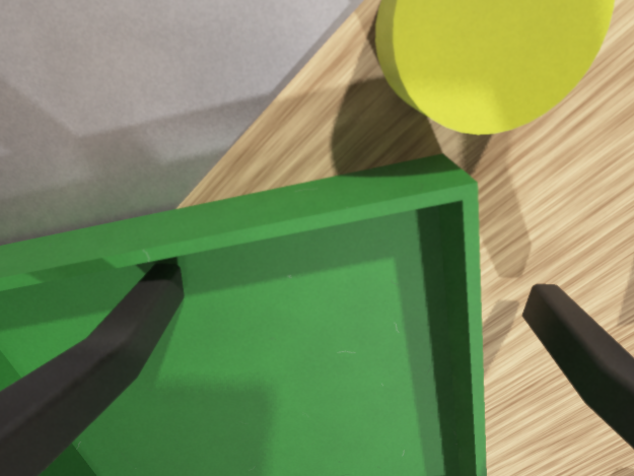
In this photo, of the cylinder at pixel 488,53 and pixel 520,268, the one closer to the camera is the cylinder at pixel 488,53.
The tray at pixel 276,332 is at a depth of 110 millimetres.
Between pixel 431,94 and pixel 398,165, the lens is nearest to pixel 431,94.
